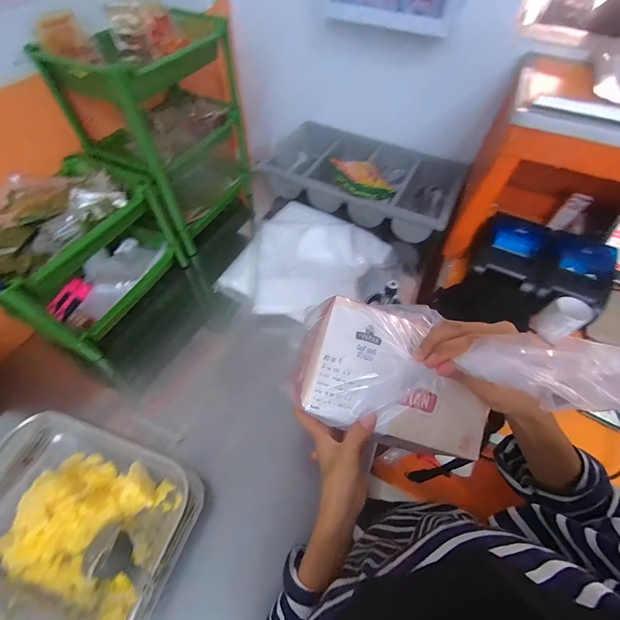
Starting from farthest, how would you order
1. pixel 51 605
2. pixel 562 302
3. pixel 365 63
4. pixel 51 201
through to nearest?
pixel 365 63, pixel 562 302, pixel 51 201, pixel 51 605

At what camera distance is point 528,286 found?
622 millimetres

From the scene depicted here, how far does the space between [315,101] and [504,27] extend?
56.4 centimetres

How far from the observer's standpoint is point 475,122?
2.943 feet

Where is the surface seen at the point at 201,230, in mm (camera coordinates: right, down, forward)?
(-255, -183, 725)

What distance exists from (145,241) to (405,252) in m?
0.625

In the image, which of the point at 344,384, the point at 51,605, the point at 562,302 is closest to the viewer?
the point at 344,384

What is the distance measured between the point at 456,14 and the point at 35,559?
1.114 metres

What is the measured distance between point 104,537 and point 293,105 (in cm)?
126.5

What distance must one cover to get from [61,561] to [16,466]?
0.522 feet

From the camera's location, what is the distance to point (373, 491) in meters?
1.052

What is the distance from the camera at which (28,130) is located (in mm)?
554

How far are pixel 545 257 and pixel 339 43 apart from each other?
829 millimetres

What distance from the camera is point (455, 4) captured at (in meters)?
0.602

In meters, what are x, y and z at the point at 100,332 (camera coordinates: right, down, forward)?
(-0.400, 0.045, 0.582)

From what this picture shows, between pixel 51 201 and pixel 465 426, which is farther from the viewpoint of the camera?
pixel 51 201

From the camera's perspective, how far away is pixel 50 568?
1.260ft

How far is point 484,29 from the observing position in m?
0.740

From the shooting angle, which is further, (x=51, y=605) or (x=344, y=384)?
(x=51, y=605)

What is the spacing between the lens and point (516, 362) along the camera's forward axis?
203mm

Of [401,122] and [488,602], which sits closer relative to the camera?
[488,602]

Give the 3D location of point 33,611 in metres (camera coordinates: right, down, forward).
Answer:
(-0.328, 0.359, 0.349)

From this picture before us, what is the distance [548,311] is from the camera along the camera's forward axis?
0.586 metres
